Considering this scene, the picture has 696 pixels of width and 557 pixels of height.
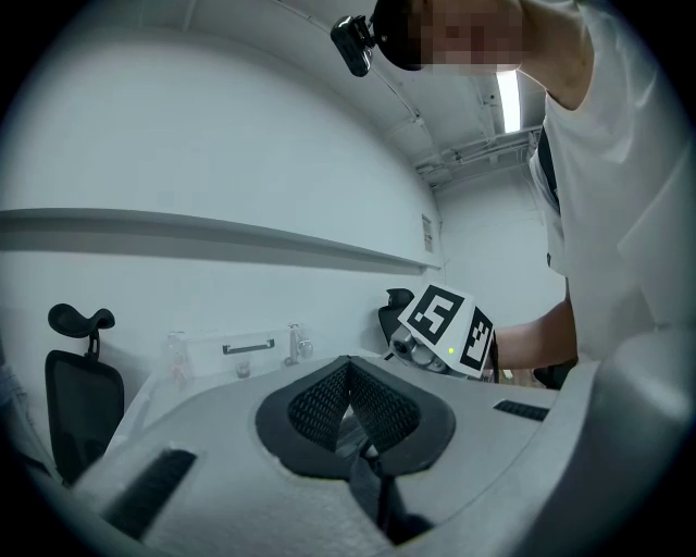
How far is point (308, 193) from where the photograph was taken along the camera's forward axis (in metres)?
0.896

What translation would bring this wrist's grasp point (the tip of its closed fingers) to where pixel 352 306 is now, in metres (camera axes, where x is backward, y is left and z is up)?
(-1.185, -0.030, -0.175)

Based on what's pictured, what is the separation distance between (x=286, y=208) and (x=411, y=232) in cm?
148.8

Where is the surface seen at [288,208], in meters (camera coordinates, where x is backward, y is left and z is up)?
(-0.807, 0.313, 0.366)

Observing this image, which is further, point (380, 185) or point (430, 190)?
point (430, 190)

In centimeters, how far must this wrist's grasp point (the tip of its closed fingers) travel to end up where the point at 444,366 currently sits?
9.2

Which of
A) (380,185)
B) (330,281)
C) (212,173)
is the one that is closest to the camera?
(212,173)

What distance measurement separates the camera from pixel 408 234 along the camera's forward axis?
5.780ft

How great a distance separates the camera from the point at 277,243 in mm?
909

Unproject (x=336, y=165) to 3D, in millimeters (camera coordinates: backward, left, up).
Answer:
(-1066, 83, 813)

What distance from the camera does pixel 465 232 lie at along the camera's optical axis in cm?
233.5

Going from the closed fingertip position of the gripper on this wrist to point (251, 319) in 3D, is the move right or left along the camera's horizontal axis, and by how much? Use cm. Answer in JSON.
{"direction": "left", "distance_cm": 51.4}

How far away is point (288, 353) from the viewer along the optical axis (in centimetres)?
56.7

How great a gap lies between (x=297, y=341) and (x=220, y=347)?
286mm

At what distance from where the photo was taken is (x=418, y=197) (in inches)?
82.94

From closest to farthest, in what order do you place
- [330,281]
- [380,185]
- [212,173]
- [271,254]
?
[212,173], [271,254], [330,281], [380,185]

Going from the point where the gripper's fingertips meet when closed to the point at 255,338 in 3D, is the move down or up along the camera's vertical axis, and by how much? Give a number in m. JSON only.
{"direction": "down", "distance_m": 0.150}

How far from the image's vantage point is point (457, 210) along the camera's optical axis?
2.424m

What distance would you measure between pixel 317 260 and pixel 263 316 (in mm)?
486

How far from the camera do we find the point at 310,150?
2.992ft

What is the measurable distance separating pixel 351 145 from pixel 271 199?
974 mm

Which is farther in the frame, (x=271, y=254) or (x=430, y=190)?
(x=430, y=190)

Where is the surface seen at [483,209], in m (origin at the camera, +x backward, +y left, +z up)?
(-2.112, -2.180, 1.101)

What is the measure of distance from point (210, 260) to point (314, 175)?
771 millimetres

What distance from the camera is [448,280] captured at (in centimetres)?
253.6

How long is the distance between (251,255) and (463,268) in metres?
2.862
